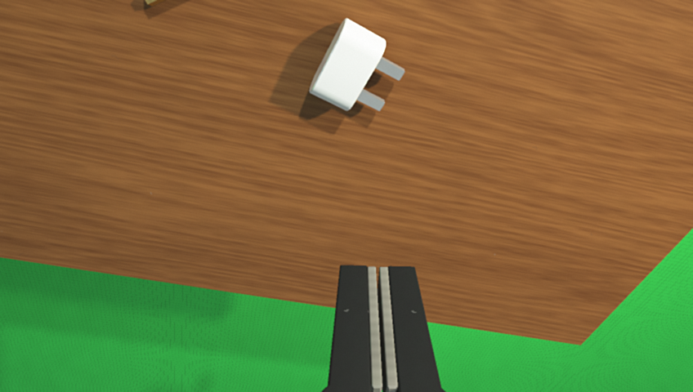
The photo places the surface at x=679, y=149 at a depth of 29.3 centimeters.
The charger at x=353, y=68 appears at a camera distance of 23.9 centimeters.
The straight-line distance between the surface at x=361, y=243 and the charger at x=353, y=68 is 15.3 centimeters.
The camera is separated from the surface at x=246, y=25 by 24.5 centimeters.
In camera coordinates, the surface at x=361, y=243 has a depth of 34.7 centimeters.
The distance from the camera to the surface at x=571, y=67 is 25.9 centimeters.
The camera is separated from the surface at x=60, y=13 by 24.1 centimeters.
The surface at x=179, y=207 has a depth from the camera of 32.5 centimeters.
